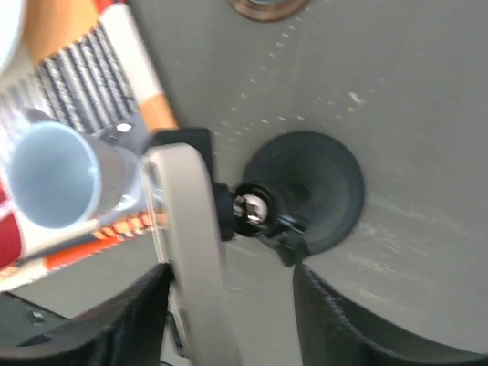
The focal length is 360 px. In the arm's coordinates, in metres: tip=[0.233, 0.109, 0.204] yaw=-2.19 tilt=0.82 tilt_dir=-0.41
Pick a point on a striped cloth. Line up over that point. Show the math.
Striped cloth: pixel (81, 67)
Going straight down, the gripper lands at: (281, 227)
Offset right in the picture ≈ -0.203 m
Offset up in the picture ≈ 0.157 m
Picture right, in the arm's axes = (cos(yaw), sin(yaw)) = (cos(-2.19), sin(-2.19)) = (-0.580, -0.814)
Picture up, in the arm's axes = (-sin(yaw), cos(yaw)) = (0.814, -0.580)
Move = offset right × picture right + offset up × picture up = -0.203 × (-0.580, -0.814) + 0.157 × (0.814, -0.580) = (0.246, 0.074) m
New position = tip + move = (0.233, 0.109) + (0.246, 0.074) = (0.479, 0.183) m
Distance to move = √(0.246² + 0.074²) = 0.257 m
Lined up to begin with (within 0.02 m)? 0.257 ≥ 0.02, so no
